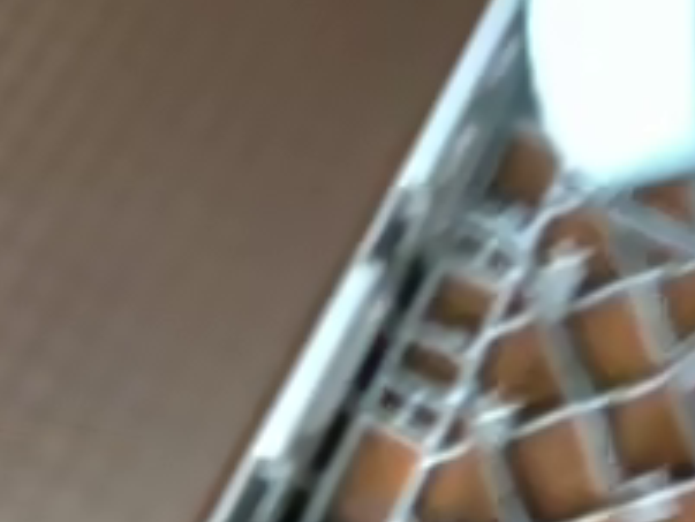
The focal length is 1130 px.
Give me the range from the camera to pixel 146,150. (Unit: cm) Leave out the unit. 47.0
How far into the scene is pixel 191,129, counting from the camera, in cm? Leave out the unit. 47.0
Could you estimate how much farther pixel 437,430 is from the camera than pixel 357,333, in cm? Leave out the unit. 5.6
distance camera pixel 174,105
(Unit: cm) Leave out the unit. 47.4
Please report the distance between the lens and pixel 288,267. (Unit: cm) Leave out the unit. 45.0
Compute the depth of pixel 108,506 in camera coordinates. (Unit: cm) Leave out the unit. 43.1
